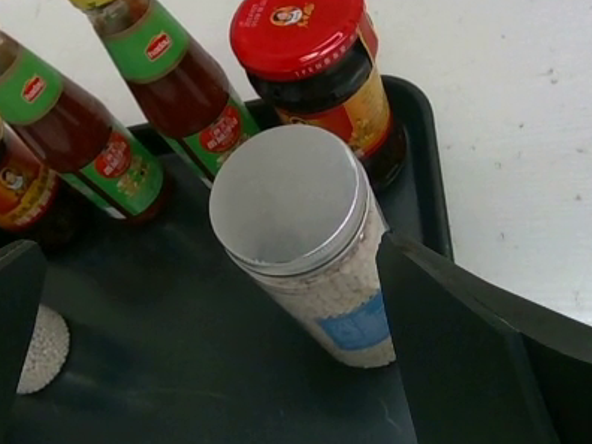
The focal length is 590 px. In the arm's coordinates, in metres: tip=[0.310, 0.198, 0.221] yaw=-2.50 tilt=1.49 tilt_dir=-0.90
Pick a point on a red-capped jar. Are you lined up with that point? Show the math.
Red-capped jar: at (304, 41)
Spot straight below the gripper: (381, 417)
Error right in the picture ≈ 0.017 m, after correcting for the viewing angle (in raw pixels, the point is left of the landing spot)
Error up in the picture ≈ 0.130 m
Picture right, in the arm's axes = (cos(yaw), sin(yaw)) = (cos(-2.50), sin(-2.50)) = (-0.801, -0.598)
Picture up, in the arm's axes = (-sin(yaw), cos(yaw)) = (0.598, -0.801)
Move = error right · picture right + error up · picture up = 0.017 · (-0.801, -0.598) + 0.130 · (0.598, -0.801) = (0.064, -0.114) m
Target = tip + move = (0.310, 0.198) + (0.064, -0.114) = (0.374, 0.084) m
Length of the move = √(0.064² + (-0.114)²) = 0.131 m
Lined up (within 0.02 m)? 0.131 ≥ 0.02, so no
